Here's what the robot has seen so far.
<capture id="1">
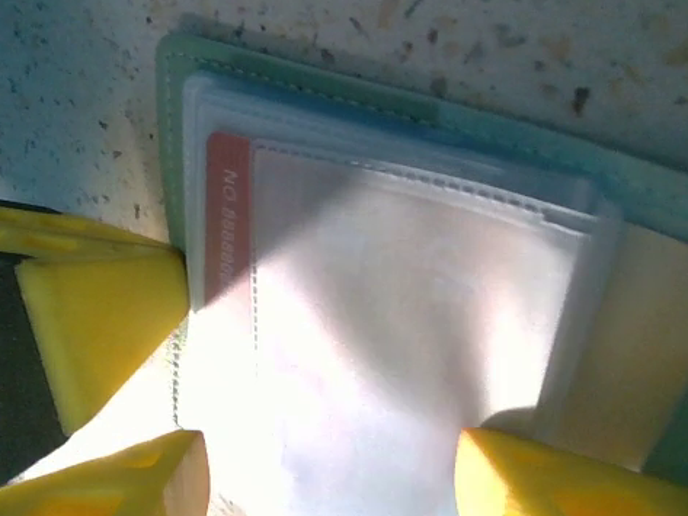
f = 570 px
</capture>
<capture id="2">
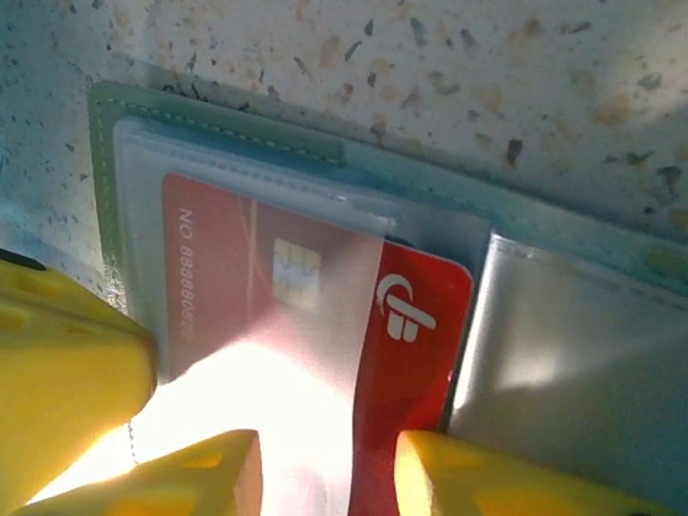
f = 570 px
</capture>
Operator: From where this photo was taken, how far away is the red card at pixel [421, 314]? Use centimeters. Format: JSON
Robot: {"answer_cm": 8.1}
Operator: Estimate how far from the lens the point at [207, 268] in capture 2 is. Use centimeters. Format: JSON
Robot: {"answer_cm": 10.5}
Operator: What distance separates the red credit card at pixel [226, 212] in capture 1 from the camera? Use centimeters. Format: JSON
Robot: {"answer_cm": 10.7}
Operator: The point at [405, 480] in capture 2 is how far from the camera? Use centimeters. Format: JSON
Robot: {"answer_cm": 9.0}
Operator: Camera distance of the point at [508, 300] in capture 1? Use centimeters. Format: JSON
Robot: {"answer_cm": 8.1}
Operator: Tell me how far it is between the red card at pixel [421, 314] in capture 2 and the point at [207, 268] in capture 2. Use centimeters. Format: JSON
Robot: {"answer_cm": 4.3}
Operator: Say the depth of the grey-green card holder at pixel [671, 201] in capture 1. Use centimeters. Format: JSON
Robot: {"answer_cm": 7.2}
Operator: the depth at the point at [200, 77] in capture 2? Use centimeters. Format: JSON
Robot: {"answer_cm": 10.1}
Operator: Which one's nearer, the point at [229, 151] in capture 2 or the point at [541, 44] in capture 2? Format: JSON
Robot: {"answer": "point at [541, 44] in capture 2"}
